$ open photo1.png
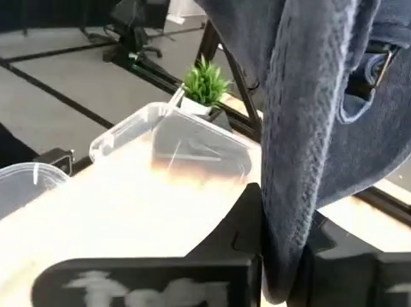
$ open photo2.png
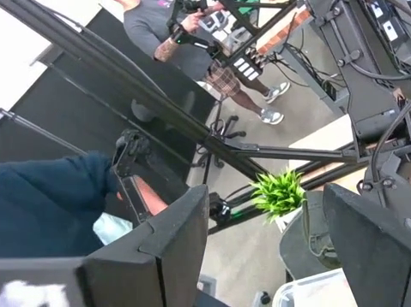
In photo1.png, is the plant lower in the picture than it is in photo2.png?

no

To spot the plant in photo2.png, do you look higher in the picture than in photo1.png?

no

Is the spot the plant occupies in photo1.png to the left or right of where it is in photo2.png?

left

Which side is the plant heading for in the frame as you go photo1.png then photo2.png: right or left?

right

